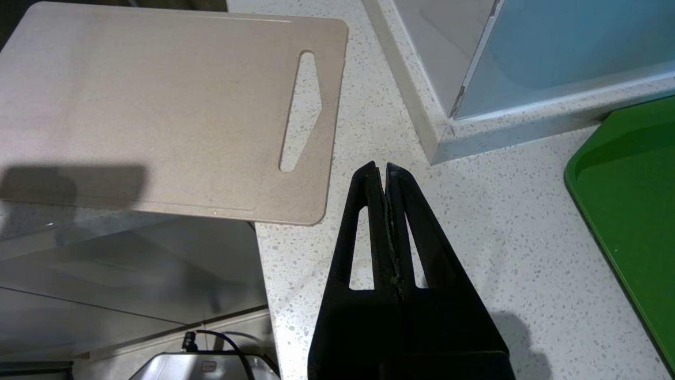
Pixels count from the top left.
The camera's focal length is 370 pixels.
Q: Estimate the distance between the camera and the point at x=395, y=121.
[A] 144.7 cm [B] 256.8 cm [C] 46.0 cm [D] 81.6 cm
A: C
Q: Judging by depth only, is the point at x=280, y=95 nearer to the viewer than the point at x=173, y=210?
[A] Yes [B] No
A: B
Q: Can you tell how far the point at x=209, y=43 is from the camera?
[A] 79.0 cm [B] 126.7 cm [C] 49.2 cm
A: C
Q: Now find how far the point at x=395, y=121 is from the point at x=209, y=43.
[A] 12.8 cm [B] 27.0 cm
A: B
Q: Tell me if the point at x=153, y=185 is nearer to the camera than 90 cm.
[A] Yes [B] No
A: A
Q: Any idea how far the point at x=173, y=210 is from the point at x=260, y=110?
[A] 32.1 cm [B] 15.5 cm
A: B
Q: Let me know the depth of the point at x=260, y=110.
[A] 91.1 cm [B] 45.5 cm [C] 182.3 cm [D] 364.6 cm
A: B
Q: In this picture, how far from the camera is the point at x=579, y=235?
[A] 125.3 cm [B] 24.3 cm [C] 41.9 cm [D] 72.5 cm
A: C
